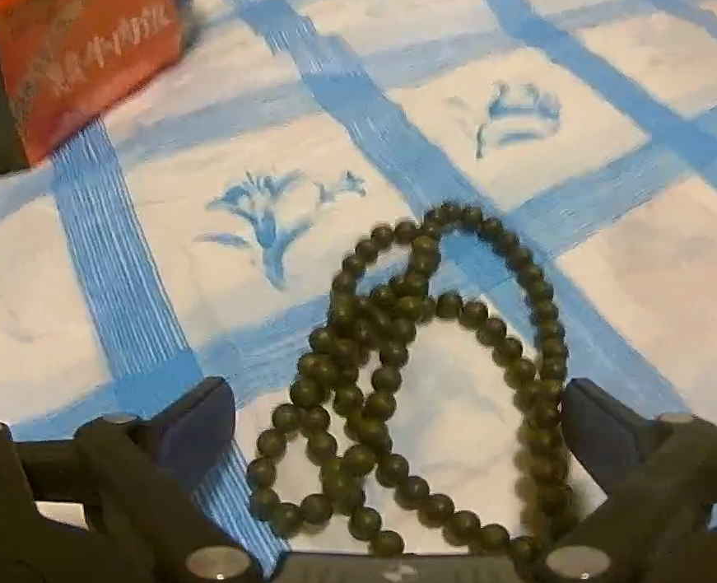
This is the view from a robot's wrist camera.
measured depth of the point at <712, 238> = 0.21 meters
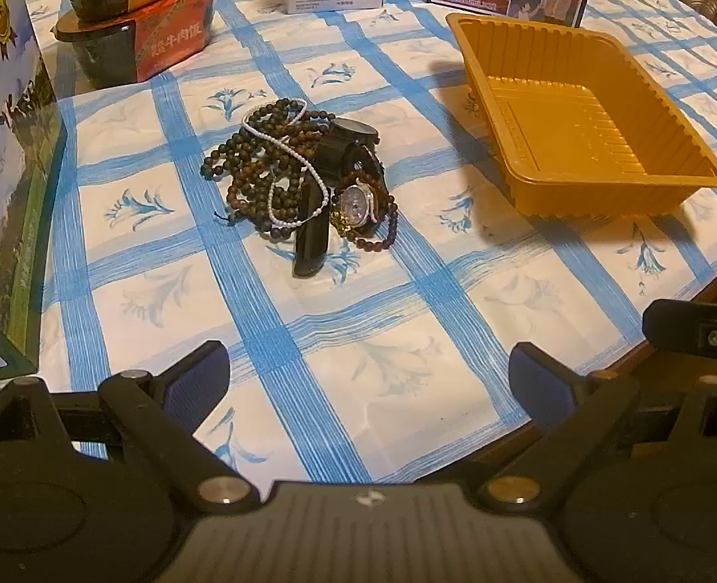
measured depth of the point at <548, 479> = 0.06 meters
